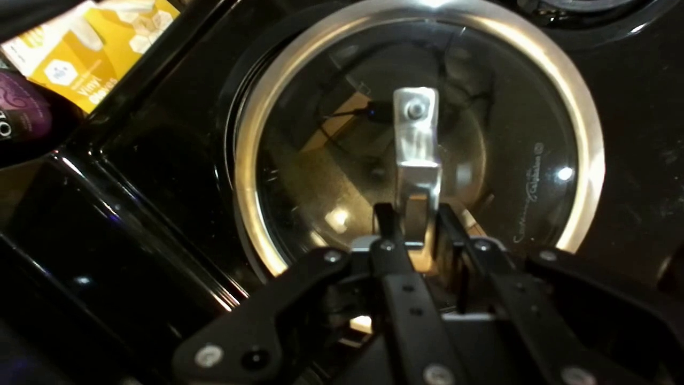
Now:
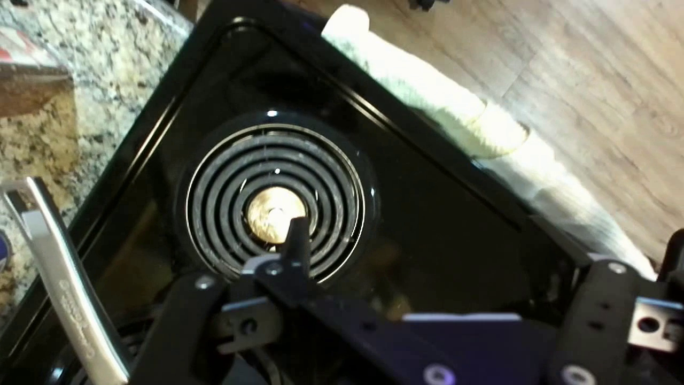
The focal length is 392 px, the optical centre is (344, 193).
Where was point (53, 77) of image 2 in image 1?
out of view
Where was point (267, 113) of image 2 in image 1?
out of view
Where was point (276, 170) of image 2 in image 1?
out of view
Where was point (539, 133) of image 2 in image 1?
out of view
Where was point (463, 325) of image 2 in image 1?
on the gripper
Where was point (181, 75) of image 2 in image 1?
out of view
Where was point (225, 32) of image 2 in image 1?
out of view
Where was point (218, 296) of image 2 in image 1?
on the gripper
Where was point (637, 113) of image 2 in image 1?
out of view
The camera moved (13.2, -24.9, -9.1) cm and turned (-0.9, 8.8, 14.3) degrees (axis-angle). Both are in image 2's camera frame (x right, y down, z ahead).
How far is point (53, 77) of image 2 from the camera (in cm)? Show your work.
In image 1: out of view, so can't triangulate
Estimated depth ≈ 34.3 cm
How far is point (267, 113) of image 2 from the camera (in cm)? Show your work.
In image 1: out of view, so can't triangulate
Estimated depth ≈ 34.7 cm
